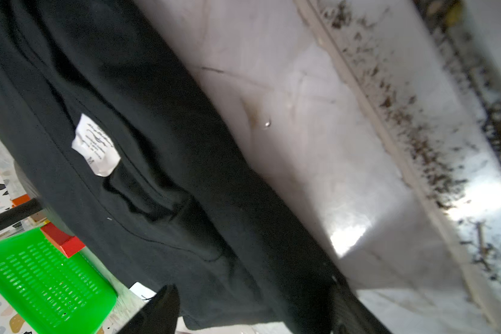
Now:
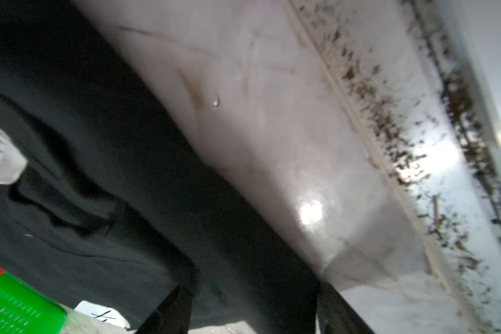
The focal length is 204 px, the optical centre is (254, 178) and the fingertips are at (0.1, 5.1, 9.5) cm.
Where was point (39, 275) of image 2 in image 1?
[110, 254]
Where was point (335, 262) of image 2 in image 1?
[365, 276]
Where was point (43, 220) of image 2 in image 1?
[123, 207]
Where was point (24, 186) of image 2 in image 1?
[114, 179]
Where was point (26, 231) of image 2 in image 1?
[109, 215]
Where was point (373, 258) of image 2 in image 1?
[406, 278]
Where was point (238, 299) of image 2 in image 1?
[270, 294]
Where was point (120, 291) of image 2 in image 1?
[169, 276]
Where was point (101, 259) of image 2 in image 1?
[159, 245]
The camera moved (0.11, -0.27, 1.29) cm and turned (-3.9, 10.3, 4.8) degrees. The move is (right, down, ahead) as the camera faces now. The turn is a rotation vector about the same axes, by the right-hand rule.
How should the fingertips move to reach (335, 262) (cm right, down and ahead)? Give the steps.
In image 1: (365, 276)
Lens distortion: small
Without the rotation = (365, 276) rotated by (3.9, -10.3, -4.8) degrees = (325, 246)
Shift in y = 246 - 262 = -16 px
Pixels from centre = 246 - 178 = 68 px
Depth = (focal length * move down - pixels from centre * move ahead) / shift = (204 * (-0.27) - 68 * 1.29) / (-16) = (-55.08 - 87.72) / (-16) = -142.8 / (-16) = 8.9 cm
Right of the camera ~ 3.5 cm
Down from the camera ~ 3.4 cm
Offset = (right, down, depth) - fingertips = (3.5, 3.4, 8.9) - (0.1, 5.1, 9.5) = (3.4, -1.7, -0.6) cm
Between the fingers? maybe
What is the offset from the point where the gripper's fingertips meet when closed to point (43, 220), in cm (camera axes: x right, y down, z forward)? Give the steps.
In image 1: (123, 207)
Lens distortion: small
Without the rotation = (123, 207) rotated by (3.9, -10.3, -4.8) degrees = (68, 210)
Shift in x = 68 - 43 = 25 px
Pixels from centre = 68 - 254 = -186 px
Depth = (focal length * move right - pixels from centre * move ahead) / shift = (204 * 0.11 - (-186) * 1.29) / 25 = (22.44 - (-239.94)) / 25 = 262.38 / 25 = 10.5 cm
Right of the camera ~ -10.9 cm
Down from the camera ~ 2.0 cm
Offset = (right, down, depth) - fingertips = (-10.9, 2.0, 10.5) - (0.1, 5.1, 9.5) = (-11.0, -3.1, 1.0) cm
Between the fingers? no
